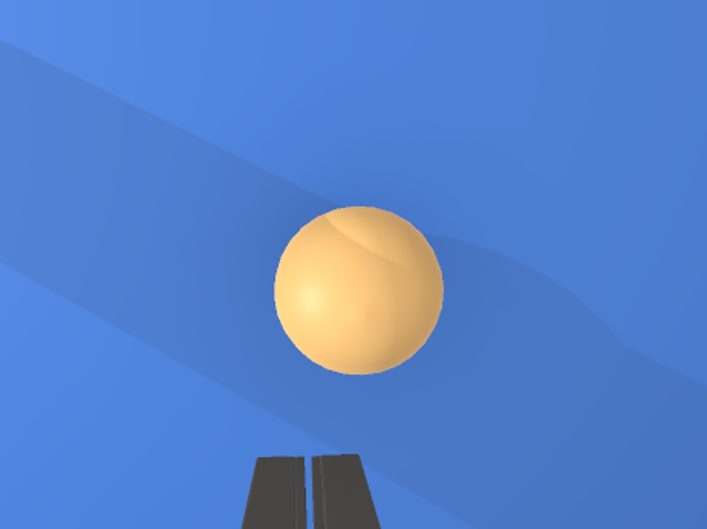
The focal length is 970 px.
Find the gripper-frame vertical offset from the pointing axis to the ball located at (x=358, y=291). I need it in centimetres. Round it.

1 cm up.

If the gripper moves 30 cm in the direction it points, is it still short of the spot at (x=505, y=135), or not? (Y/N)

N.

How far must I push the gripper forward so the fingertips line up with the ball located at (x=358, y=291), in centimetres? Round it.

8 cm.

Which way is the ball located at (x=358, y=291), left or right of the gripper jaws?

Right.

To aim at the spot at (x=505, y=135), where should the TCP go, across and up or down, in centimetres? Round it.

5 cm to the right / 4 cm up.

